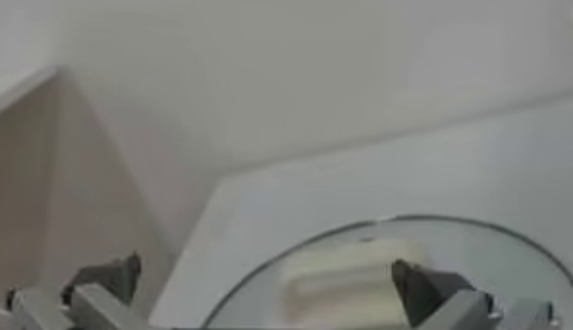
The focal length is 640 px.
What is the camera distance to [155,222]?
87.2 centimetres

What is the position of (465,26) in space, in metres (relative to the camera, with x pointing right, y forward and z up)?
(0.194, 0.694, 0.152)

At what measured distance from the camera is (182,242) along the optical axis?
875 millimetres

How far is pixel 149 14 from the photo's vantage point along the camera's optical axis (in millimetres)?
751

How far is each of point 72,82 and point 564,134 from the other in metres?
0.581

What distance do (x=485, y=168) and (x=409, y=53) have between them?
166 mm

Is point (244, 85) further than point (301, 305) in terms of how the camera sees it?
Yes

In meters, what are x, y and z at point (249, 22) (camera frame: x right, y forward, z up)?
(-0.044, 0.734, 0.168)

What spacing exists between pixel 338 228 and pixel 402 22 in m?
0.252

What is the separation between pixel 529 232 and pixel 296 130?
0.328 meters

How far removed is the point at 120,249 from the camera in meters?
0.902

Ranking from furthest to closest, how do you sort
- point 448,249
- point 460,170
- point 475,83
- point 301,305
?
point 475,83 > point 460,170 > point 448,249 > point 301,305

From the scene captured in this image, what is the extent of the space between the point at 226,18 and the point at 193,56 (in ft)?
0.213

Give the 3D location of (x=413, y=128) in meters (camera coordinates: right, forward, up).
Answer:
(0.146, 0.747, 0.044)

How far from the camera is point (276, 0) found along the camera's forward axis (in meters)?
0.718

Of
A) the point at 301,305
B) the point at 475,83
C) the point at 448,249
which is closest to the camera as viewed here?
the point at 301,305

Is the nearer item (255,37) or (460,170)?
(460,170)

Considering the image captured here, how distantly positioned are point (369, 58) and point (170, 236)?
14.48 inches

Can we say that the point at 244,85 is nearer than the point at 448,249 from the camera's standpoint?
No

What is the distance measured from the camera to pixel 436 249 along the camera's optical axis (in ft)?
1.751

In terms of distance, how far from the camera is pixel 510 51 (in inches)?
27.41

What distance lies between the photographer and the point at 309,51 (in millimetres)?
735

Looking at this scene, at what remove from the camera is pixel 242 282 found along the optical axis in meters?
0.575
